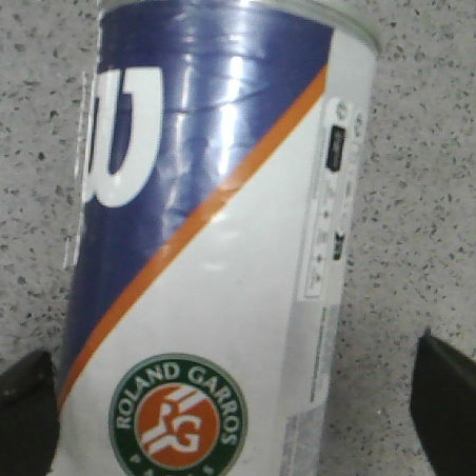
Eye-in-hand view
Q: What's the vertical misalignment between the gripper heading and the can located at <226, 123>, seen in the wrist cam?
A: Around 5.8 cm up, I think.
Q: How much lateral travel brings the tool tip in line with the can?
A: Around 0.3 cm left.
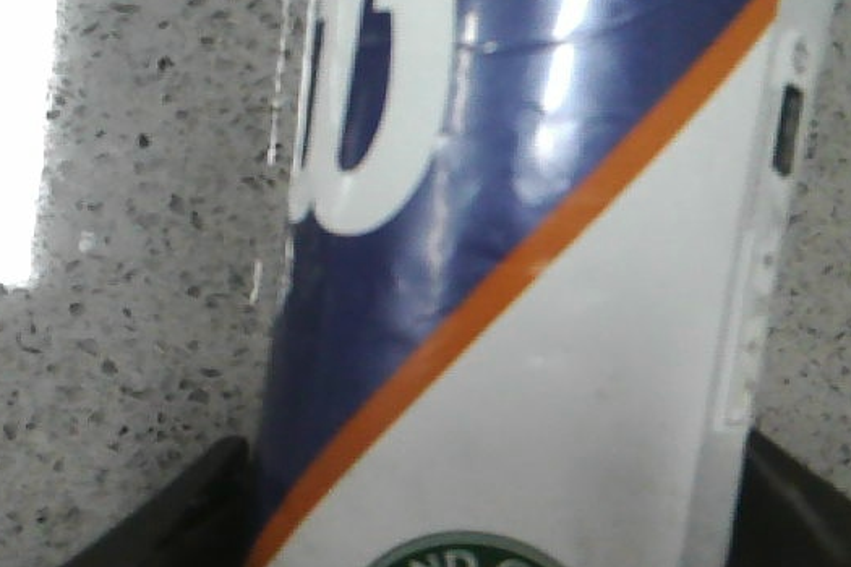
Q: What's the vertical misalignment between the gripper heading and the can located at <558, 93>, seen in the wrist cam?
A: Around 6.0 cm up, I think.
Q: How much lateral travel brings the tool tip in line with the can?
A: Around 0.6 cm right.
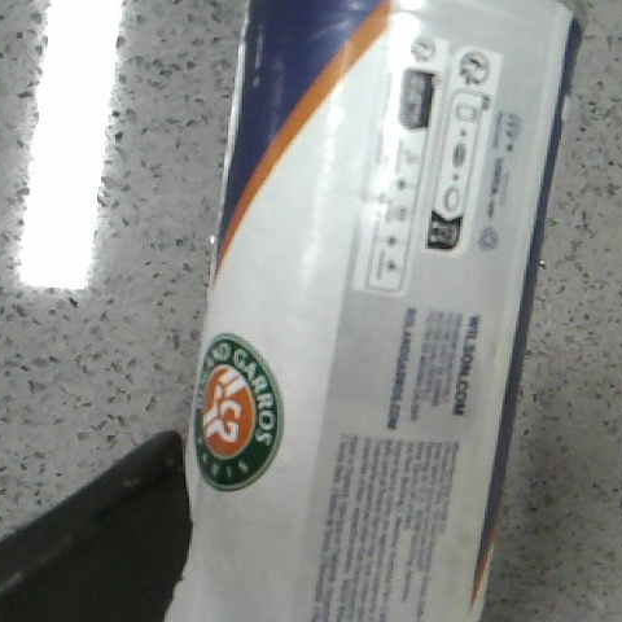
Q: What's the vertical misalignment between the gripper heading and the can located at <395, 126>, seen in the wrist cam?
A: Around 6.1 cm up, I think.
Q: How much lateral travel brings the tool tip in line with the can?
A: Around 0.3 cm left.
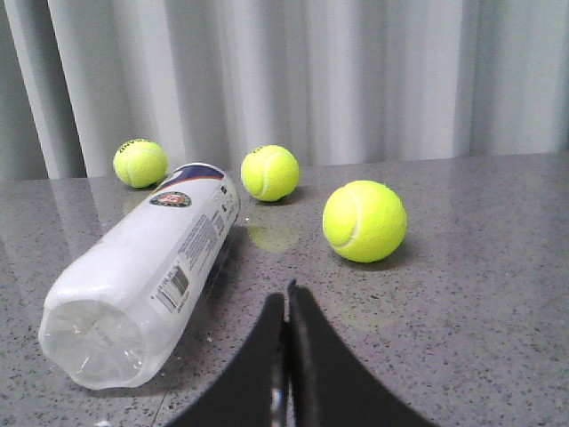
Q: How much lateral travel brings the tool tip in line with the tennis ball located at <364, 217>?
A: Around 5.9 cm right.
